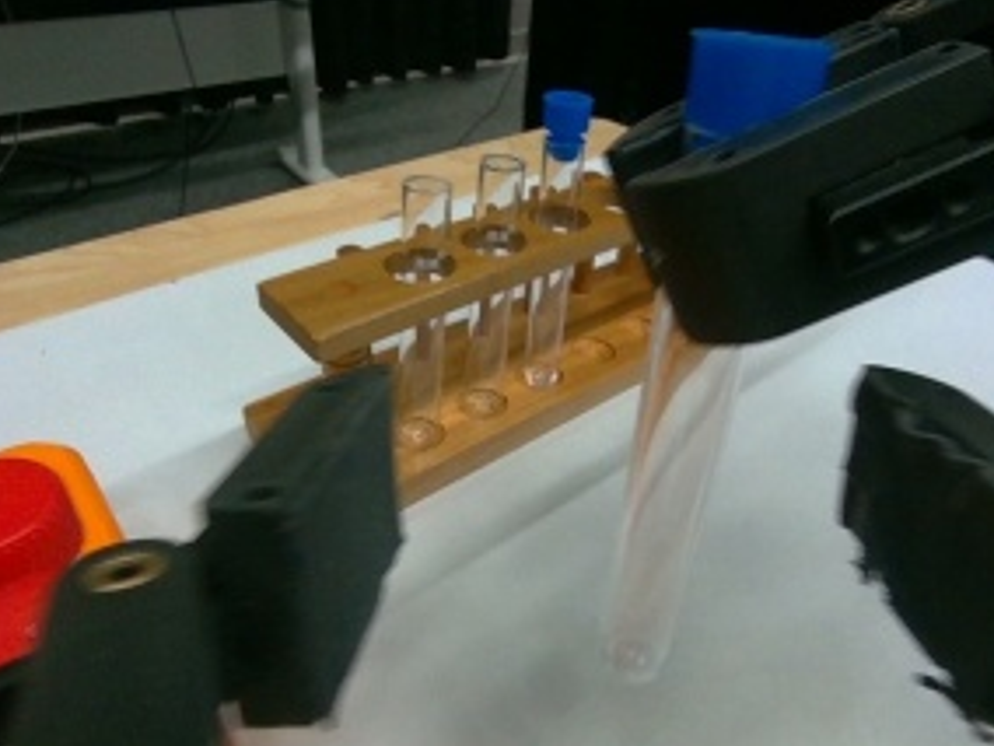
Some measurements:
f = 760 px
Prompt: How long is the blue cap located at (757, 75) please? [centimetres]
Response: 1.4 centimeters.

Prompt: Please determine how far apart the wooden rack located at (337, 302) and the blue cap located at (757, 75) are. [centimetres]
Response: 15.9 centimeters.

